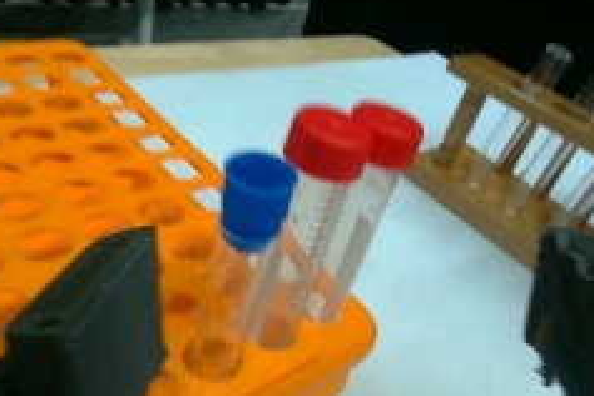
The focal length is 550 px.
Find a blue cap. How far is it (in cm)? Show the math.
Location: (261, 174)
Endpoints: (241, 248), (265, 153)
Apparent size = sqrt((265 - 241)^2 + (248 - 153)^2) = 98 px
Physical size ≈ 2.2 cm
Depth = focal length * physical size / apparent size = 550 * 2.2 / 98 = 12.3 cm
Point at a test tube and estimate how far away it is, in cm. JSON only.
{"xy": [515, 129], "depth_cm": 33.1}
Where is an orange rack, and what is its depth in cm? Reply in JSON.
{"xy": [8, 156], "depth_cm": 21.3}
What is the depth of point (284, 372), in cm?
16.5
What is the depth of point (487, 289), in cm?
30.2
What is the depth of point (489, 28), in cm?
111.7
